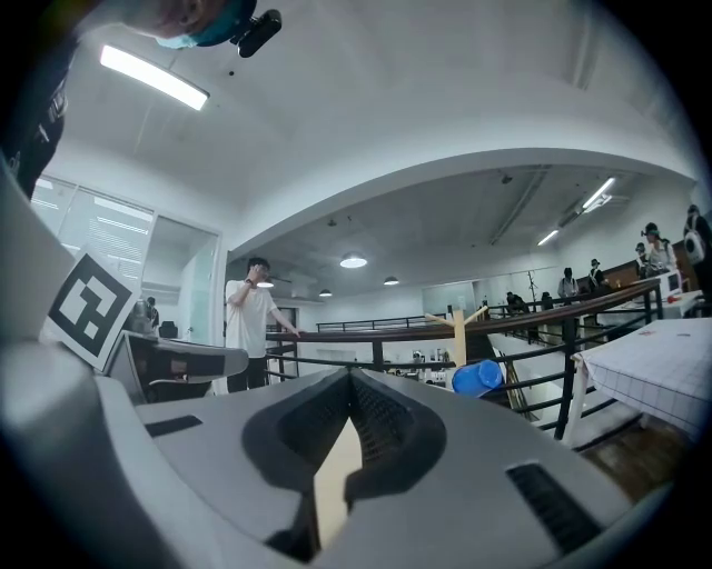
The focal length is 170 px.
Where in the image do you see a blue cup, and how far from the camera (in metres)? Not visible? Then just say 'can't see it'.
(476, 378), 0.21 metres

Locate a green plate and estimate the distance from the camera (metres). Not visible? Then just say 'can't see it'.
can't see it

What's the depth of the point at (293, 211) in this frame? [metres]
Approx. 1.58 metres

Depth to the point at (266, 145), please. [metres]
Approx. 1.77 metres

